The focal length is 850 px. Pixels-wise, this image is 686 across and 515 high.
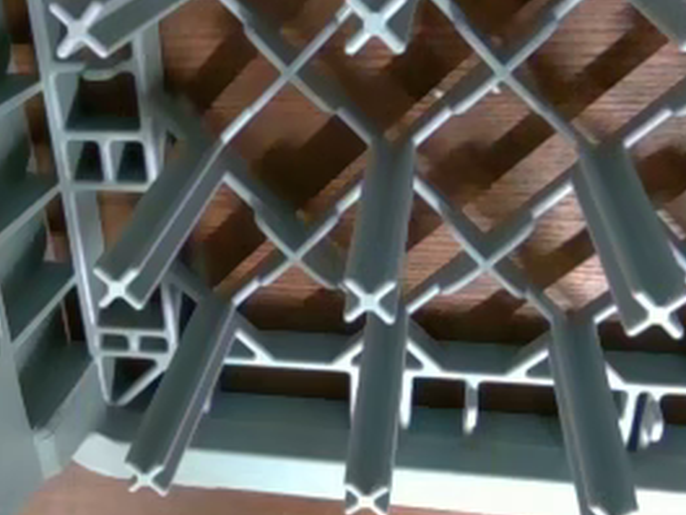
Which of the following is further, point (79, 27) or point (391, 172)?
point (391, 172)

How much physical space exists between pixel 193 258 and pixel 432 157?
0.277ft

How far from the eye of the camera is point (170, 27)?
243 mm

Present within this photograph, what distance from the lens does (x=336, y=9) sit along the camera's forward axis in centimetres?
23.7

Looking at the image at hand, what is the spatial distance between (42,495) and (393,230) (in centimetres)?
22.9

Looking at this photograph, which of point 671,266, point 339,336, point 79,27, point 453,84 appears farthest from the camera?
point 339,336

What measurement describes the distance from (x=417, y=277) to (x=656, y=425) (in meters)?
0.09

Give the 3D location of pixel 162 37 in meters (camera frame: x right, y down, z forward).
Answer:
(-0.053, -0.064, 0.244)

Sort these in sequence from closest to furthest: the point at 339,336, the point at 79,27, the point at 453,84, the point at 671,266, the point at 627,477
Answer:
the point at 79,27, the point at 671,266, the point at 627,477, the point at 453,84, the point at 339,336

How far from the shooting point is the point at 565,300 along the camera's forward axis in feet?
0.89

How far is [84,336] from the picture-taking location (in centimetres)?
28.4

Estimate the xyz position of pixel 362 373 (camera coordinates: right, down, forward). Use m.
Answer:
(0.005, 0.032, 0.234)

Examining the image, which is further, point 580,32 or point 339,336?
point 339,336

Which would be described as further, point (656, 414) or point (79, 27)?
point (656, 414)

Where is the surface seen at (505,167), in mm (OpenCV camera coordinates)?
(46, -26, 254)

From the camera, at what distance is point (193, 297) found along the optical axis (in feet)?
0.88

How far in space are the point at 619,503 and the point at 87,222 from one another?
171 millimetres

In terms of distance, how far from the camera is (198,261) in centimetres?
27.8

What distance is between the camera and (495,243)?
25.0 cm

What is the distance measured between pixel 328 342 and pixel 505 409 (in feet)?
0.21

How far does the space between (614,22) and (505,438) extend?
130 mm

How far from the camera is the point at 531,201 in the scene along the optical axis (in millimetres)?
249

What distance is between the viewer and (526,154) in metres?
0.25
